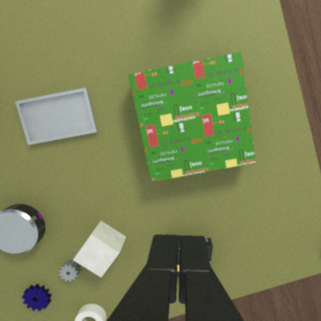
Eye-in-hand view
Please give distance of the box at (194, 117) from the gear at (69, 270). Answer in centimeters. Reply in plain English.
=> Roughly 36.3 cm.
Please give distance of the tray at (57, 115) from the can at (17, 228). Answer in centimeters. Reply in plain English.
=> Roughly 20.7 cm.
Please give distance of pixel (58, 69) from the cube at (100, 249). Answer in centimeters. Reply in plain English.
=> Roughly 30.8 cm.
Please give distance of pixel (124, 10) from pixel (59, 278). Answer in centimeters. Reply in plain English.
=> Roughly 50.1 cm.
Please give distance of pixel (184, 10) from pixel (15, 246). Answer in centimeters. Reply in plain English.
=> Roughly 49.2 cm.
